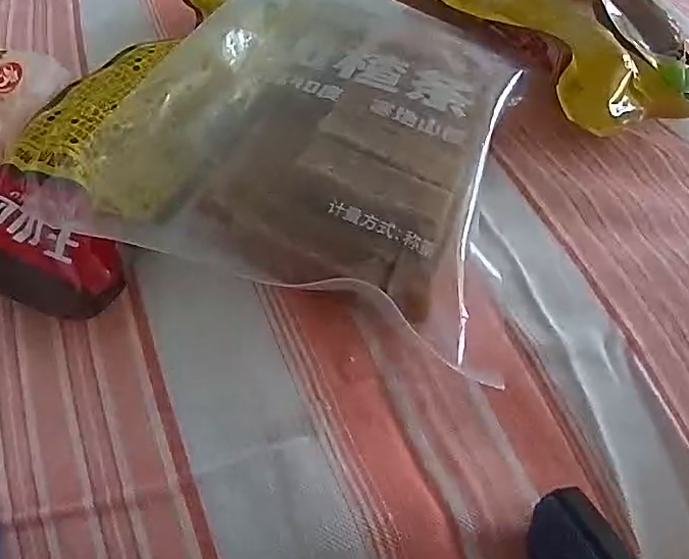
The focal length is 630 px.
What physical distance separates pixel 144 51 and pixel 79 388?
0.109 meters

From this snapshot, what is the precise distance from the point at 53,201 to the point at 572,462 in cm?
13.0

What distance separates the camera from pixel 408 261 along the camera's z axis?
0.141 metres

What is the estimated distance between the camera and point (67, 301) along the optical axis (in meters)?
0.128

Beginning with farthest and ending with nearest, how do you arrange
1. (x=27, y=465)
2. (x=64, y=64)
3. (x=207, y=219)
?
(x=64, y=64) → (x=207, y=219) → (x=27, y=465)

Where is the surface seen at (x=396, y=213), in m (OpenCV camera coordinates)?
(0.012, -0.015, 0.146)

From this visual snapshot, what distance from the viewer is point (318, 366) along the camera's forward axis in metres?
0.130

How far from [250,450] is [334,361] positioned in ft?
0.086

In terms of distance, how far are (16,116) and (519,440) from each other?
0.533ft

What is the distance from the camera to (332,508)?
111mm

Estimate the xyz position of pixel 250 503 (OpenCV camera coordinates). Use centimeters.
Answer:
(-1.7, 4.1, 11.0)

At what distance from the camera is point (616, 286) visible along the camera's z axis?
5.96 inches

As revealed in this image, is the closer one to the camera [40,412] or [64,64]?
[40,412]

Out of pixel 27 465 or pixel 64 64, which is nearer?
pixel 27 465

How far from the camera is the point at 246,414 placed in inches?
4.76

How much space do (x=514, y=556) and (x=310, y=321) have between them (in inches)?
2.54

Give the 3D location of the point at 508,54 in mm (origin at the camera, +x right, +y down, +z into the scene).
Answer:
(61, -82, 217)

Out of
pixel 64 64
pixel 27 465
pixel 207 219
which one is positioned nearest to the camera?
pixel 27 465

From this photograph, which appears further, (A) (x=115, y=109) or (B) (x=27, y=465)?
(A) (x=115, y=109)

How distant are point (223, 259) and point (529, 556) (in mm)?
90

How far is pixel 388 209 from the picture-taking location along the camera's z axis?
0.481 feet

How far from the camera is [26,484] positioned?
0.346ft

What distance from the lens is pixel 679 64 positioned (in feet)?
0.626
